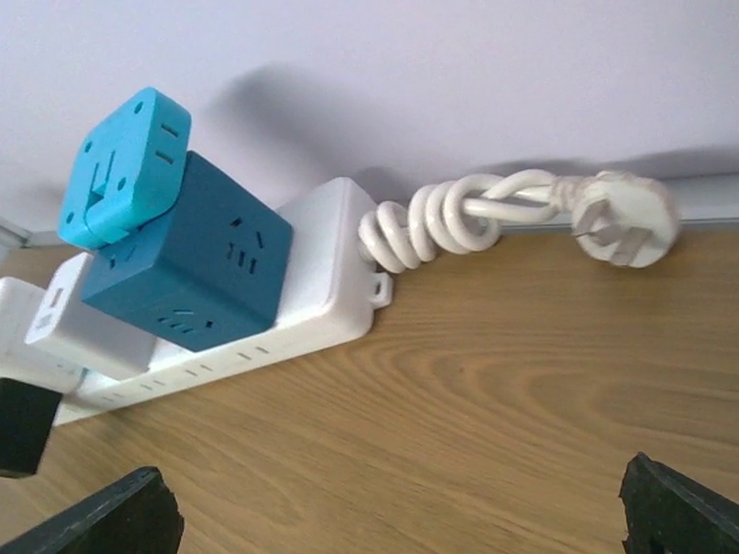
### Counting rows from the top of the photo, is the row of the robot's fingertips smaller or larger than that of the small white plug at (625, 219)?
Larger.

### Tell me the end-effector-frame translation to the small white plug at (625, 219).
Right 2.8 inches, up 1.1 inches and forward 3.5 inches.

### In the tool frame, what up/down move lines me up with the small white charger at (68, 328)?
Down 1.6 inches.

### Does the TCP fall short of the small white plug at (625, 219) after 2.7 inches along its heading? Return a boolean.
True

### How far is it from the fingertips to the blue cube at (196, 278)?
5.3 inches.

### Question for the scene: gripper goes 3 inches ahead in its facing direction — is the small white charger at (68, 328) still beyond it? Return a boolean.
True

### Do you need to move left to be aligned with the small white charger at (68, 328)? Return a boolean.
True

